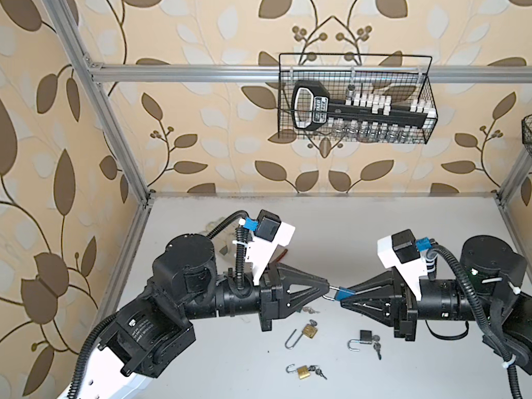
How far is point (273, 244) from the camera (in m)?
0.485
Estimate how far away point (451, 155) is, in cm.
113.5
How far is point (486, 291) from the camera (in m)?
0.461
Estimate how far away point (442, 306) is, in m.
0.500
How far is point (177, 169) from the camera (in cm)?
120.1
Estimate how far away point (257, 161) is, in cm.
117.2
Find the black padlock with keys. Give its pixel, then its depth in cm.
(365, 336), 91.5 cm
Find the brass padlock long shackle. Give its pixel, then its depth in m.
(310, 329), 0.933 m
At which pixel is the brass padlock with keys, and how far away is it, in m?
(303, 371), 0.862 m
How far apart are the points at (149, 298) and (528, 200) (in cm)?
113.4
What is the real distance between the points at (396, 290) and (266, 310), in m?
0.175
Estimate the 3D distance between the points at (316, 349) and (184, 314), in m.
0.526
